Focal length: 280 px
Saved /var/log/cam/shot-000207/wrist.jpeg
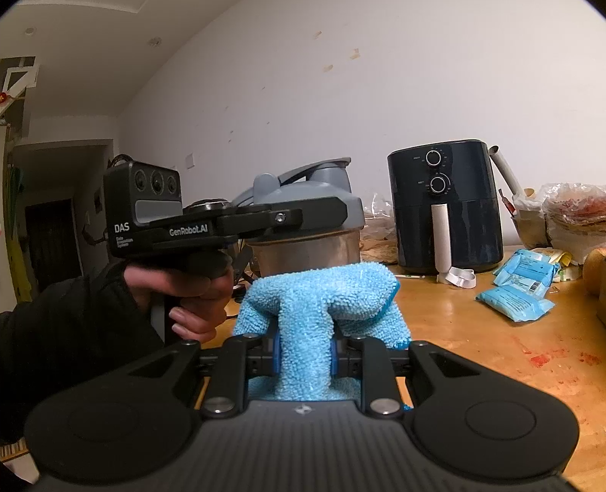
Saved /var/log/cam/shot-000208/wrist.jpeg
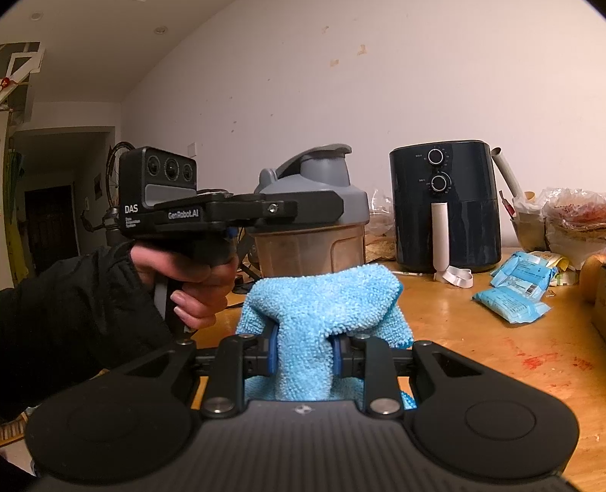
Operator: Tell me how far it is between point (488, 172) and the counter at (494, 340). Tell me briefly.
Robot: About 0.408m.
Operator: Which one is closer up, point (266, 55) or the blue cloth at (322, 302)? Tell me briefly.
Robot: The blue cloth at (322, 302), it seems.
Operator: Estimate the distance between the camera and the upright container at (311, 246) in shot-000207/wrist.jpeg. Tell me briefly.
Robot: Roughly 0.197m from the viewpoint.
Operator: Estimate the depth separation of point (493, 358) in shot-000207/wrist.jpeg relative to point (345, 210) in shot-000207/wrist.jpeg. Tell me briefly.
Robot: 0.058m farther.
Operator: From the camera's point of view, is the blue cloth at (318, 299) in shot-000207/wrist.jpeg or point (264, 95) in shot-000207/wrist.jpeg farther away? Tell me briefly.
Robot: It's point (264, 95) in shot-000207/wrist.jpeg.
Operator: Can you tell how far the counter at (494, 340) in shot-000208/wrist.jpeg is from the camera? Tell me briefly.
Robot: The counter at (494, 340) in shot-000208/wrist.jpeg sits about 0.266m away.
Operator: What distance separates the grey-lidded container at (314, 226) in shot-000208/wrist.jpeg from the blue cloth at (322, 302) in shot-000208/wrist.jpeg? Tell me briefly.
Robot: Somewhere around 0.072m.
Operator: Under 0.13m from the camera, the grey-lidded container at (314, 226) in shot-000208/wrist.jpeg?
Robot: no
